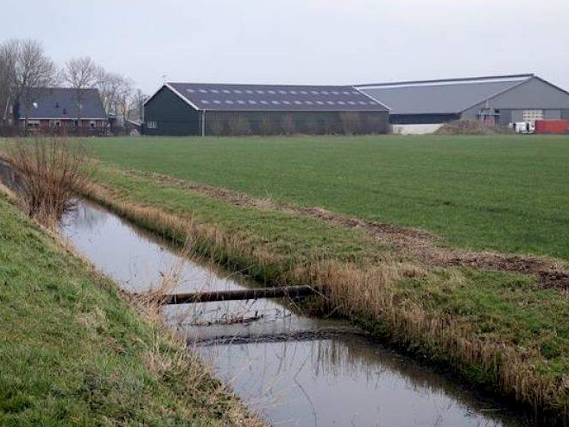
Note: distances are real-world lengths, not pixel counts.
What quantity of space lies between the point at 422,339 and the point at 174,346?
363 cm

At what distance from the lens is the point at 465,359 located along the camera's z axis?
10.9m

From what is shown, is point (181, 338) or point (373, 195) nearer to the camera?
point (181, 338)

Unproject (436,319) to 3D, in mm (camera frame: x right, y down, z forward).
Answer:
(2142, 1491, 11810)

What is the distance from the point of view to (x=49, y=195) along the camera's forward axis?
76.4ft

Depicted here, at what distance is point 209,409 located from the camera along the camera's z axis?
8.16 meters

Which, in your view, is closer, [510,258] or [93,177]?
[510,258]

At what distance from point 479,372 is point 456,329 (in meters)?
0.93

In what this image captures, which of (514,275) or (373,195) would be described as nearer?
(514,275)

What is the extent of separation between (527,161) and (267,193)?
20032 millimetres

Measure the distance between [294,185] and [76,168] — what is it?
30.7 feet

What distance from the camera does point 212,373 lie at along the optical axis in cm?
1007

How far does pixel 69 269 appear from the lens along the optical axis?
1385cm

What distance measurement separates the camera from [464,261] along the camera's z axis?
1475cm

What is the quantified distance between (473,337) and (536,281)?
2.53m

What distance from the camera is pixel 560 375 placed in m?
9.48

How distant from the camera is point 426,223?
1958 cm

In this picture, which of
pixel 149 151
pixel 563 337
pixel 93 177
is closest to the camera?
pixel 563 337

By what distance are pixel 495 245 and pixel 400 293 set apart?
398cm

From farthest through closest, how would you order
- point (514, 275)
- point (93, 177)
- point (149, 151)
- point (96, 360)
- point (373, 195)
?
point (149, 151)
point (93, 177)
point (373, 195)
point (514, 275)
point (96, 360)

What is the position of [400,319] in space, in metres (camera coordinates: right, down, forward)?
(1.71, 1.56, 12.36)

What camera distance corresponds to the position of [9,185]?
34045 mm

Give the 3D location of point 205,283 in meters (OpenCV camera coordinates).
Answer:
(-1.45, 1.29, 15.31)
